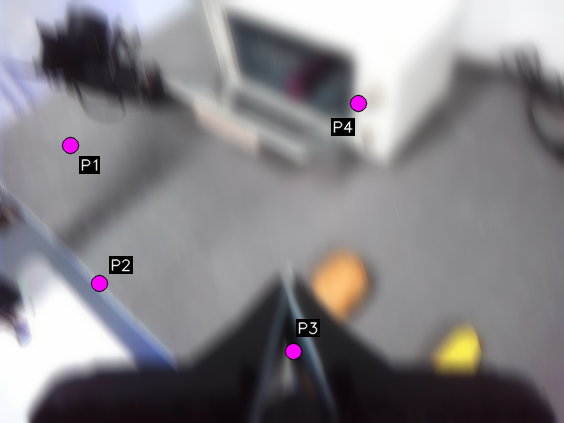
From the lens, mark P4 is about 57.7 centimeters away.
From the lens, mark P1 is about 75.9 centimeters away.
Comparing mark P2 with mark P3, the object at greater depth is mark P2.
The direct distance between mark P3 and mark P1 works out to 78.9 centimeters.
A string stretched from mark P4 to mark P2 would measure 46.3 centimeters.
